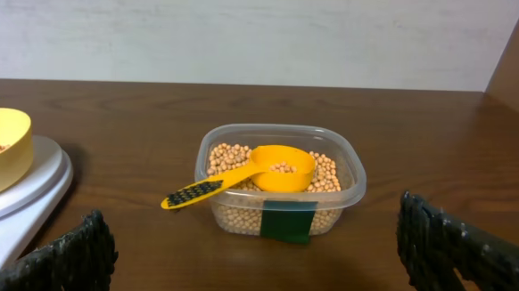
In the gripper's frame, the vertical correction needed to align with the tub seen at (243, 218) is 12 centimeters down.
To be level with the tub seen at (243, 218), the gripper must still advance 14 centimeters.
